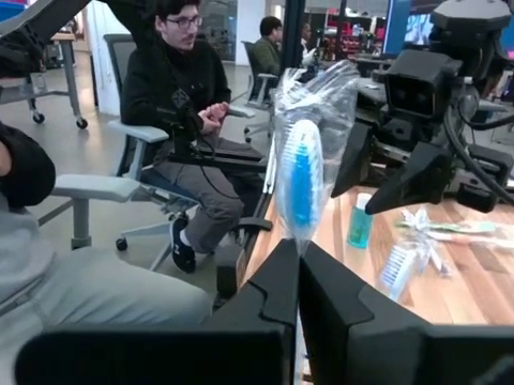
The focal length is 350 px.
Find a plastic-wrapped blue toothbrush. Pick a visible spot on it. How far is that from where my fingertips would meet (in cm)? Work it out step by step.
Where the fingertips would meet: at (297, 254), depth ≈ 10.9 cm
Plastic-wrapped blue toothbrush: at (298, 183), depth ≈ 10.2 cm
Forward = object depth − fingertip depth = 10.2 − 10.9 = -0.7 cm
Right of the fingertips ≈ -0.1 cm
Down from the fingertips ≈ -2.2 cm
Straight-line distance = √(forward² + right² + down²) = √((-0.7)² + (-0.1)² + (-2.2)²) = 2.3 cm
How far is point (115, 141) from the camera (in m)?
3.610
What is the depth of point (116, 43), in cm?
151.6
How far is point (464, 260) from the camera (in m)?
0.565
